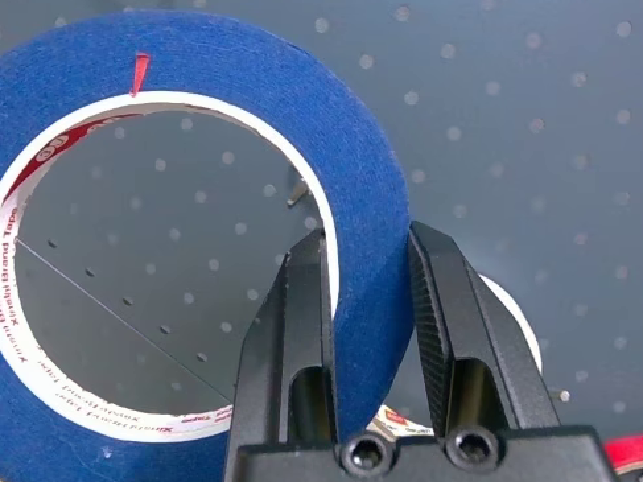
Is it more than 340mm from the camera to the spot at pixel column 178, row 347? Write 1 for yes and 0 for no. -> 0
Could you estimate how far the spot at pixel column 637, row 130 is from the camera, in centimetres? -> 20.5cm
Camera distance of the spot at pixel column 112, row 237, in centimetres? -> 25.6cm
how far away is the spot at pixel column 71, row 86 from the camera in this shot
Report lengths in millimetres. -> 110mm
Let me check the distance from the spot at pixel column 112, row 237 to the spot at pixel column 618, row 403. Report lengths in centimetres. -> 24.6cm
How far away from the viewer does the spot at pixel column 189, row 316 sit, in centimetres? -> 25.6cm
